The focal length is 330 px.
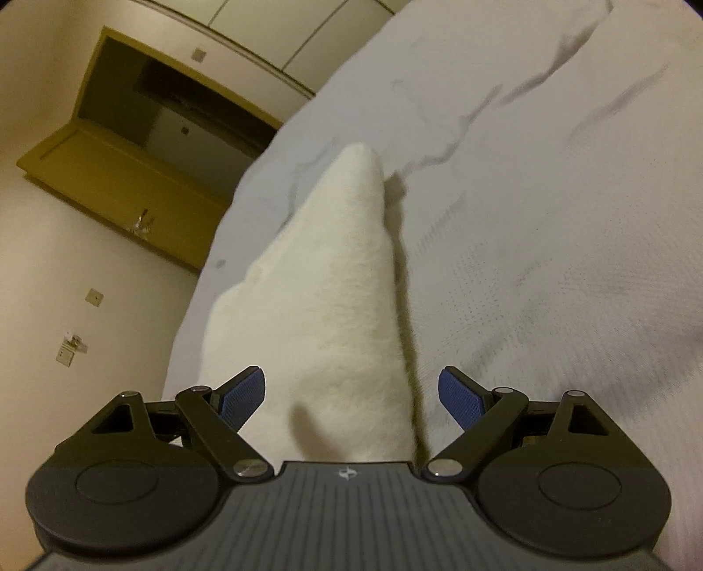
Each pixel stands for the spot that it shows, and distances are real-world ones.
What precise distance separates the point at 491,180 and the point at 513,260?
73 millimetres

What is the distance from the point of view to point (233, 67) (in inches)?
61.91

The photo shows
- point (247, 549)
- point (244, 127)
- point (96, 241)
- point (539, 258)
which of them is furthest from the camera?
point (244, 127)

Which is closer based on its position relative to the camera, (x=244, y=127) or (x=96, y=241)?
(x=96, y=241)

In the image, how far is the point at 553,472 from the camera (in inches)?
1.98

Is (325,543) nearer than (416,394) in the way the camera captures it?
Yes

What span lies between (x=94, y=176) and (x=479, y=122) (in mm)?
2304

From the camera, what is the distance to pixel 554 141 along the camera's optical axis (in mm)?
172

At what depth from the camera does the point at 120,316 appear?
1.384 meters

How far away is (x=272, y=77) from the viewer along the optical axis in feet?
5.498

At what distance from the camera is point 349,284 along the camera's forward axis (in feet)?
0.661

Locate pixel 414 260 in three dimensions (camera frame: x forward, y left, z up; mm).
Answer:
(235, -42, 32)

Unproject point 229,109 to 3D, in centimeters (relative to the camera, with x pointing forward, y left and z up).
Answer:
(272.6, 130.0, 197.7)

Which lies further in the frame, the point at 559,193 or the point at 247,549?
the point at 559,193

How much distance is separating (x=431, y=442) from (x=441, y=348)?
0.177ft

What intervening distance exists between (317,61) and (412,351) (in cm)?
214.3

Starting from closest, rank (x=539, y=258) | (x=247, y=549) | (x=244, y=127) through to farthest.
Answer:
(x=247, y=549)
(x=539, y=258)
(x=244, y=127)

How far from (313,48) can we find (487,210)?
6.849 feet

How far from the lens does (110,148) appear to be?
166.6 cm

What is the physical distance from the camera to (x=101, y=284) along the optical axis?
136.8 centimetres

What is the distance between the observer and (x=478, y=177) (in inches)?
8.56

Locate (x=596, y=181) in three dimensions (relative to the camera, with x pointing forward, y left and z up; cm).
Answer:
(13.9, -13.5, 6.9)

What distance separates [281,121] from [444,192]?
2.082 m
